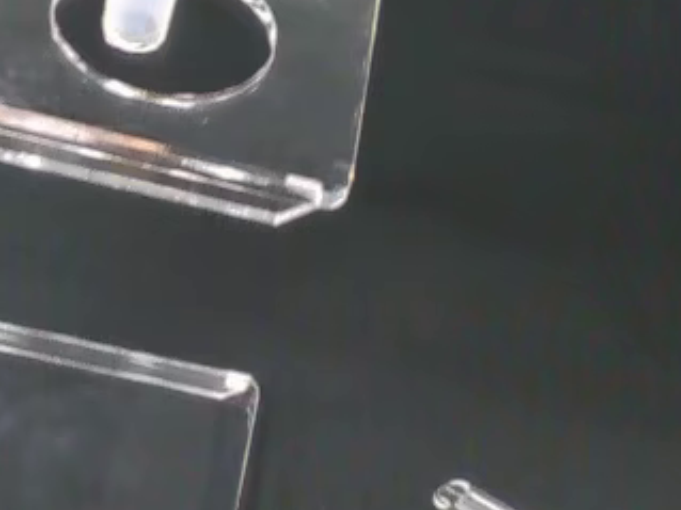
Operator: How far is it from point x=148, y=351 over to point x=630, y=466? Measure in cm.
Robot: Around 16.9 cm, point to point.
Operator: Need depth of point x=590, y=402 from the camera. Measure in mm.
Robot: It's roughly 464 mm from the lens.
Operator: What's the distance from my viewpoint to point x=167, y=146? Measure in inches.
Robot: 9.6 in, roughly.
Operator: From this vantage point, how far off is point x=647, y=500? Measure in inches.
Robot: 17.4 in or so.
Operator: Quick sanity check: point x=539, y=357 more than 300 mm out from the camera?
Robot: Yes
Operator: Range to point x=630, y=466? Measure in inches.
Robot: Estimated at 17.7 in.
